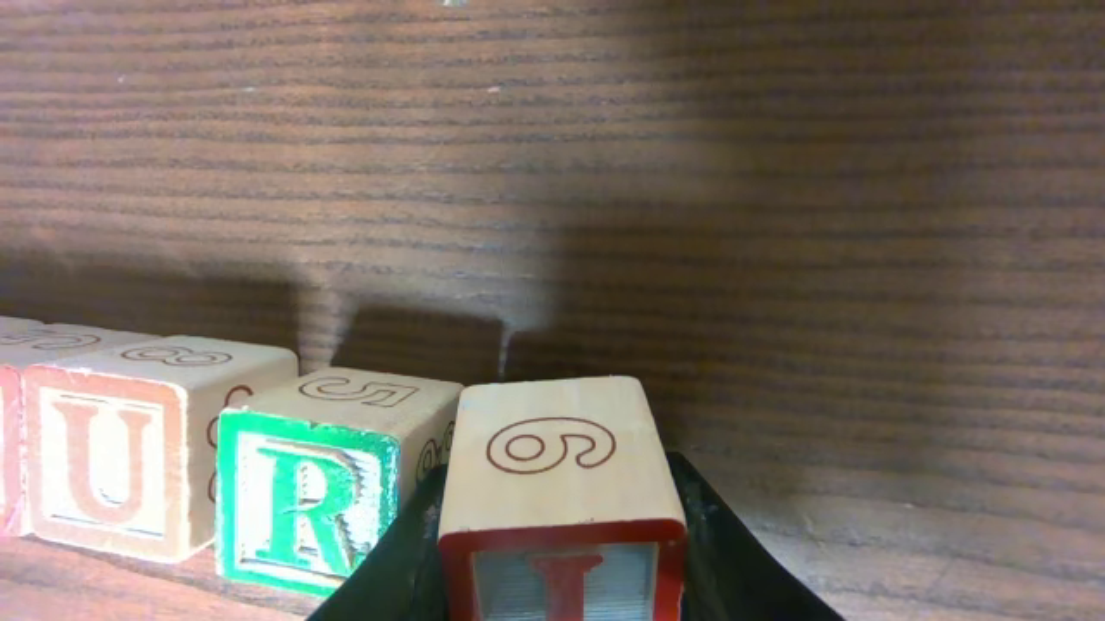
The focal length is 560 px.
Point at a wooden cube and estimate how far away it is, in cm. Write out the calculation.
Position in the image: (561, 535)
Edges: (444, 499), (677, 499)
Span in the image = 677 - 444 = 233 px
Actual span: about 3.0 cm
Depth = focal length * actual span / span in the image = 560 * 3.0 / 233 = 7.2 cm
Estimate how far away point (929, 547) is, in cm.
9.7
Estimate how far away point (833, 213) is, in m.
0.094
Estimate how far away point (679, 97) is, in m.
0.096
